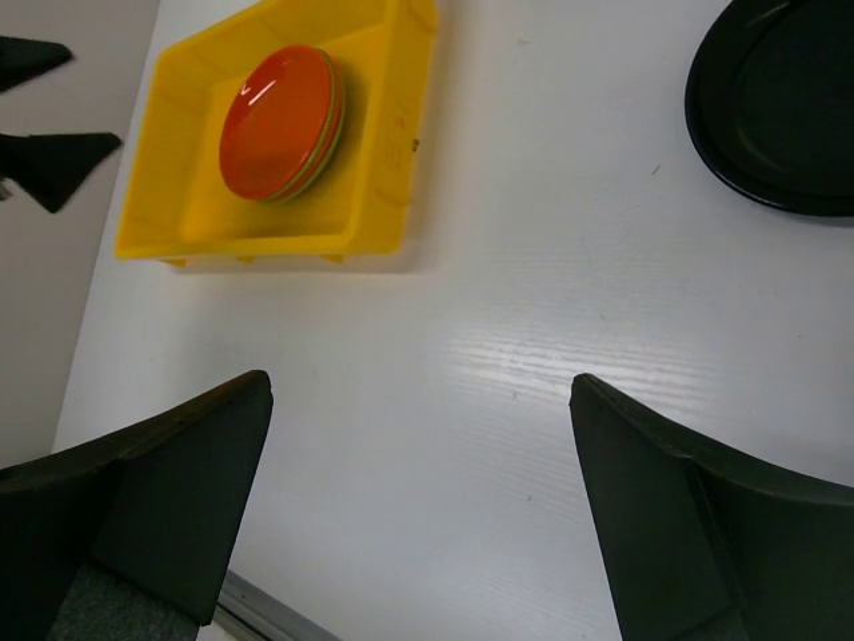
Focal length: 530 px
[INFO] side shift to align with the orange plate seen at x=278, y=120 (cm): 15.3 left
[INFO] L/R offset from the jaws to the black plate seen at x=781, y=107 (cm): 18.3 right
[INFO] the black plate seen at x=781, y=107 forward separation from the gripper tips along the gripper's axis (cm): 17.8
